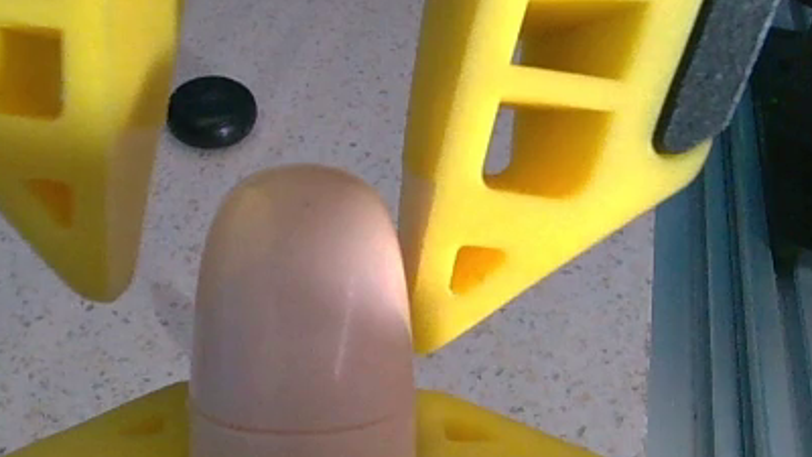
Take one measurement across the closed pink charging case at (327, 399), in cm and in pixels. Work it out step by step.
Real size ≈ 1.9 cm
Opposite edges: (189, 399), (415, 399)
Apparent size = 415 − 189 = 226 px
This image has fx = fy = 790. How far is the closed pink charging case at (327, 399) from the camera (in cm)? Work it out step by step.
Distance = focal length × real size ÷ apparent size = 790 × 1.9 ÷ 226 = 6.6 cm
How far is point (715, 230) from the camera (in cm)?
38.2
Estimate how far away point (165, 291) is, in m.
0.348
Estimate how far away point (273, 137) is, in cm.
42.9
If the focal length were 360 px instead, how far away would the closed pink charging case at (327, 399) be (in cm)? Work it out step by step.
Distance = focal length × real size ÷ apparent size = 360 × 1.9 ÷ 226 = 3.0 cm
